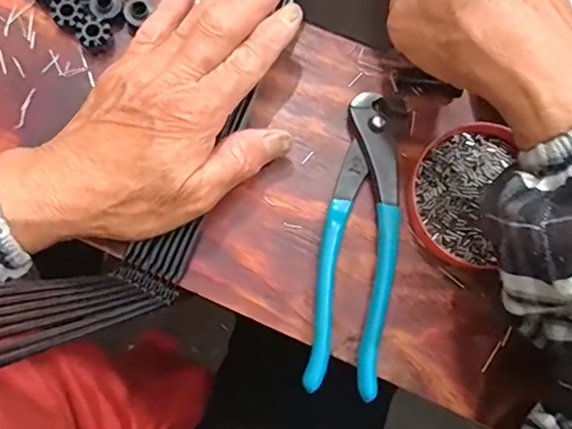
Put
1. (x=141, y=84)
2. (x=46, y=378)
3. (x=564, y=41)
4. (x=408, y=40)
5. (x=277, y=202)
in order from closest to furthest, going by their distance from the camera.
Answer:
(x=564, y=41) < (x=408, y=40) < (x=141, y=84) < (x=277, y=202) < (x=46, y=378)

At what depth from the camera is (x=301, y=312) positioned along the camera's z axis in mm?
289

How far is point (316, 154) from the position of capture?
307mm

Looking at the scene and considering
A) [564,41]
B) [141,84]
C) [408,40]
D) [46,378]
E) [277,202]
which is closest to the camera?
[564,41]

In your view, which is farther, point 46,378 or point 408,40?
point 46,378

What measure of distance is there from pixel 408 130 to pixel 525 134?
0.105m

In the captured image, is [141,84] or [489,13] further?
[141,84]

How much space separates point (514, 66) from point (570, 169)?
1.77 inches

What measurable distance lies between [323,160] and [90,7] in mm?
160

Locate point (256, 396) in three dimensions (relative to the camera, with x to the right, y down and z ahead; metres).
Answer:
(-0.024, 0.152, 0.444)

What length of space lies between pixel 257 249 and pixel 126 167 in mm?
84

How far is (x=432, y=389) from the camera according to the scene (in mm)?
282

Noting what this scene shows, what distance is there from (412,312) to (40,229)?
195 mm

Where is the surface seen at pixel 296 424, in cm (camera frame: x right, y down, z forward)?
(0.8, 16.3, 41.3)

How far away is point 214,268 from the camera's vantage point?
0.960ft

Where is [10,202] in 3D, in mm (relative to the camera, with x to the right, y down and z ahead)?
(-125, -5, 244)

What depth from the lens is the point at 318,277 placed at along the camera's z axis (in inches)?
11.14

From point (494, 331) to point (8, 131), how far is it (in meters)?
0.291

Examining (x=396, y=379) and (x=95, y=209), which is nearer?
(x=95, y=209)

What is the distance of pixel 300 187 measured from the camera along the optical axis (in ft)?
0.990

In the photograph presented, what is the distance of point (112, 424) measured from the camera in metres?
0.528

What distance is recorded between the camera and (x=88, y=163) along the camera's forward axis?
10.08 inches

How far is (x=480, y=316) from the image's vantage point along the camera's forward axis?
0.950 ft
